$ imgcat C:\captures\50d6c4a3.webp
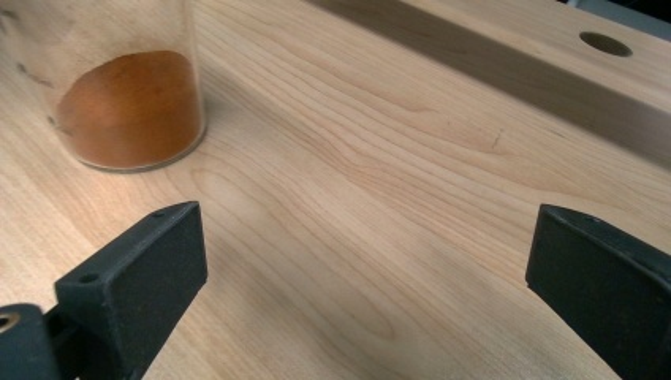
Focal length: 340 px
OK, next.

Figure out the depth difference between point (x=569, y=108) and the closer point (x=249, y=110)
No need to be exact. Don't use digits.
three inches
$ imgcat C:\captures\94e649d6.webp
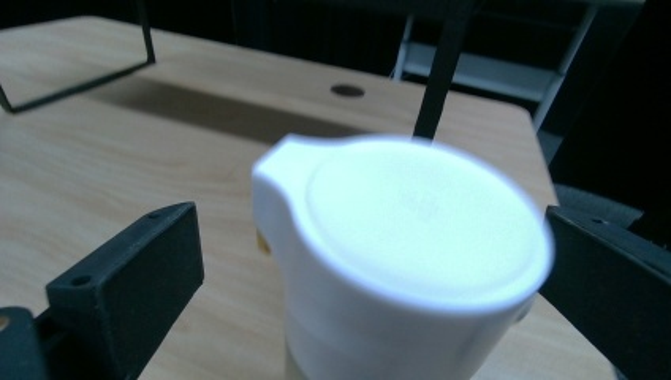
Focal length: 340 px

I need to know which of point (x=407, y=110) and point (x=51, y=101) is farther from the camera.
point (x=407, y=110)
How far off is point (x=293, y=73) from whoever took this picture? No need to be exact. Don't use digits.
twenty inches
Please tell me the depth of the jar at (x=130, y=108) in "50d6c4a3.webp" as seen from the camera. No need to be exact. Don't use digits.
five inches
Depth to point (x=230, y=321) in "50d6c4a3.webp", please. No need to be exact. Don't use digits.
five inches
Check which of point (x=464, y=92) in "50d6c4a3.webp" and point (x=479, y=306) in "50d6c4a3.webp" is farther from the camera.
point (x=464, y=92) in "50d6c4a3.webp"
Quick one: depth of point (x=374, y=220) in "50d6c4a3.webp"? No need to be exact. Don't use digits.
six inches
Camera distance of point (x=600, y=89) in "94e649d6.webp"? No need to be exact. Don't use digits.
thirty-six inches
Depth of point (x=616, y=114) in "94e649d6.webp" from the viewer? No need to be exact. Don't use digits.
thirty-six inches
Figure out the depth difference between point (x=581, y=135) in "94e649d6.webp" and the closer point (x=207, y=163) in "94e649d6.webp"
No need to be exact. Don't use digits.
twenty-seven inches
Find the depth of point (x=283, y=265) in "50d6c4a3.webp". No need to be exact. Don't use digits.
six inches
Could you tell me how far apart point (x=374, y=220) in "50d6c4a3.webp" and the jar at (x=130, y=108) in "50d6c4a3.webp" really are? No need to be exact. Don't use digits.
five inches
